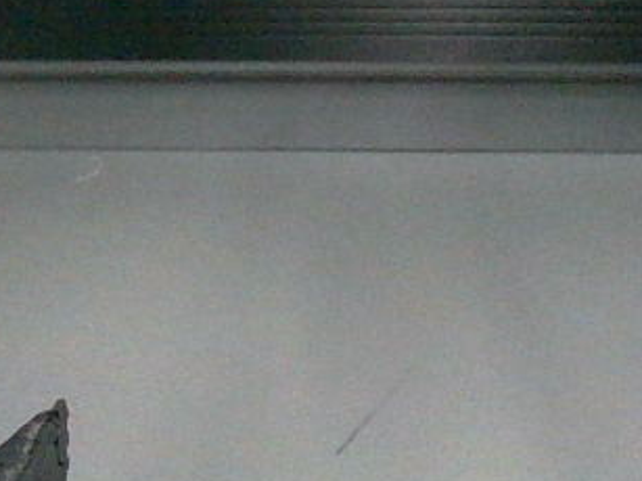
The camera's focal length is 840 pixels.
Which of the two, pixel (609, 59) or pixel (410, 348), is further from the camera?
pixel (609, 59)

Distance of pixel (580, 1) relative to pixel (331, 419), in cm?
approx. 81.2 centimeters

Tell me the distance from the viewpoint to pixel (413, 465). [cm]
approx. 88.3 centimeters

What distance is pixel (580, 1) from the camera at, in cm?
approx. 133.9 centimeters

